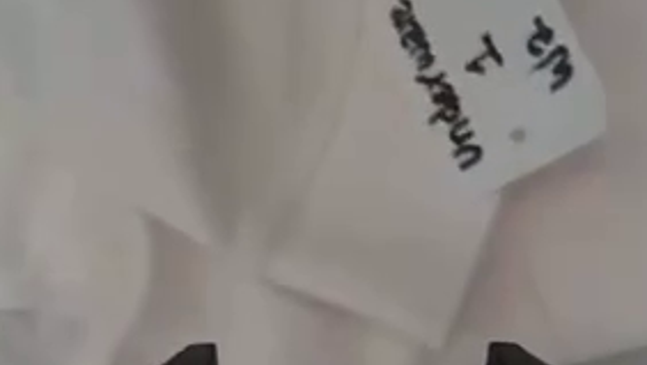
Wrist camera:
The distance between the lens and the surface at (154, 359) is 186 millimetres.
The surface at (154, 359) lies at a distance from the surface at (324, 168) of about 66 millimetres.
In this image, the depth of the surface at (460, 72) is roughly 162 millimetres.
From where the picture was taken, the surface at (285, 361) is about 173 millimetres away.
The surface at (285, 361) lies at a distance from the surface at (56, 122) of about 89 millimetres.
Looking through the camera, the surface at (324, 168) is about 172 millimetres away.
Seen from the camera, the surface at (586, 354) lies at a depth of 158 millimetres.
